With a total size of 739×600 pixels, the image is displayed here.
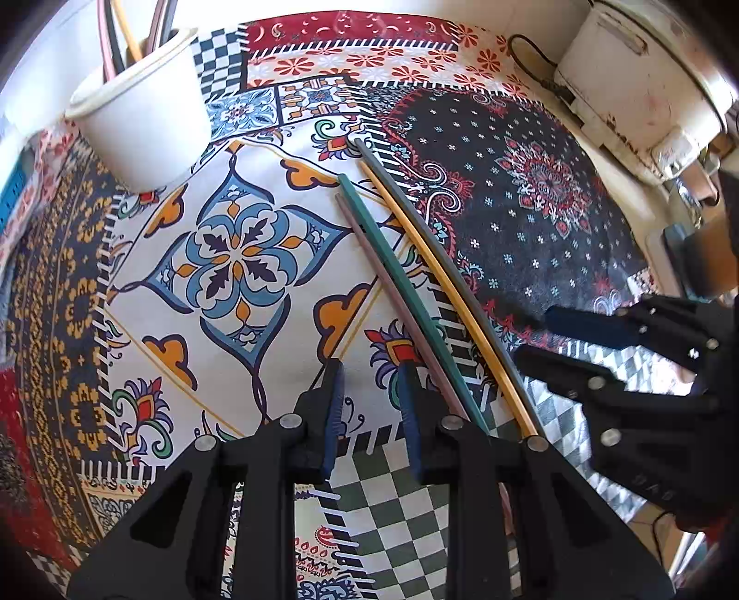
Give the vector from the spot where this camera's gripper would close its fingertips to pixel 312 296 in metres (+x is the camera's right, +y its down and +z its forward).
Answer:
(-0.028, -0.035, 0.008)

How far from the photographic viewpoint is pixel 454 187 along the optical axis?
17.3 cm

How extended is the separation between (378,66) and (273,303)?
0.256 metres

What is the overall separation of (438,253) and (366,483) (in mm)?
124

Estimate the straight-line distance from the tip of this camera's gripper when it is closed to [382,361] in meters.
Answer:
0.008

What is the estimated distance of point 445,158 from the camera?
18.2cm

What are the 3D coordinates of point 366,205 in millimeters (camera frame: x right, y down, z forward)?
(-2, -53, 159)

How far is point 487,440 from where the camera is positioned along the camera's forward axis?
69 mm

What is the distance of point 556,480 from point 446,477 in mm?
31

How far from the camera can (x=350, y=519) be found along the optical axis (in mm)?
106

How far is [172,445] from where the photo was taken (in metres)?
0.104

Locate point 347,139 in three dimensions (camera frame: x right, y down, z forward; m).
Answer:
(-0.016, -0.109, 0.175)

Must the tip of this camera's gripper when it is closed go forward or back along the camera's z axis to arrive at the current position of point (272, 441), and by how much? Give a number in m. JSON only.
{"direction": "back", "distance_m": 0.062}

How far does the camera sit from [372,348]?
0.135m

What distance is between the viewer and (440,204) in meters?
0.167

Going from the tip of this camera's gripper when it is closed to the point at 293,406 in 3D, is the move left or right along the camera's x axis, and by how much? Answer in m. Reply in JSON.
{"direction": "left", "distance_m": 0.035}

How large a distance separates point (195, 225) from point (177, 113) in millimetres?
74

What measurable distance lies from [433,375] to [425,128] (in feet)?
0.590

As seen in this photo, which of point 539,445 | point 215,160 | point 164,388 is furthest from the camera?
point 215,160

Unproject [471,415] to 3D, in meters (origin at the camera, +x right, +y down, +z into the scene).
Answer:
(0.050, 0.059, 0.126)

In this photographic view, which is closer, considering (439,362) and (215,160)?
(439,362)

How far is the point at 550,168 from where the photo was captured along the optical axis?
203 millimetres

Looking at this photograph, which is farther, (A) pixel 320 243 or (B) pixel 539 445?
(A) pixel 320 243

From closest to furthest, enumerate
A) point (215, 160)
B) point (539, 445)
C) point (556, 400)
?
point (539, 445)
point (556, 400)
point (215, 160)

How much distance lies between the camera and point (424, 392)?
0.096 meters

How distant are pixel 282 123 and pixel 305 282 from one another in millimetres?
131

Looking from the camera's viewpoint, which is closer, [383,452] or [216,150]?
[383,452]
